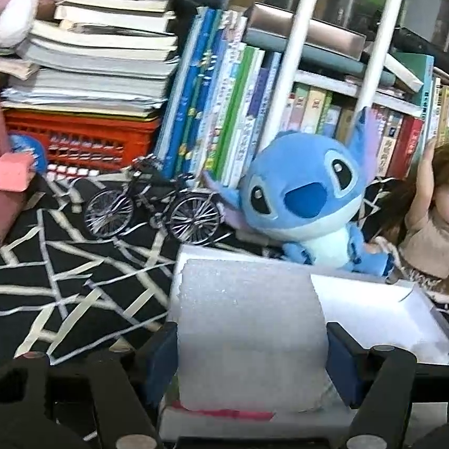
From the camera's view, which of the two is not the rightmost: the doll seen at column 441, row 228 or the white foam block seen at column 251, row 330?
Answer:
The white foam block
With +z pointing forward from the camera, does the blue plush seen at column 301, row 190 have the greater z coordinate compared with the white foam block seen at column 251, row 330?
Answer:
Yes
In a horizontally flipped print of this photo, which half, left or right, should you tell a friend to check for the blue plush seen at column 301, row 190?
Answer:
Left
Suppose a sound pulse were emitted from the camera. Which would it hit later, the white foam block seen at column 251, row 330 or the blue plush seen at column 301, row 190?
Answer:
The blue plush
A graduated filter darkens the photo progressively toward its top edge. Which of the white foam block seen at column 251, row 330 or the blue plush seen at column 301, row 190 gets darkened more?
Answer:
The blue plush
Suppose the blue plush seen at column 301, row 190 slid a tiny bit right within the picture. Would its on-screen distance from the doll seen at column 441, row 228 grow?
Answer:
No
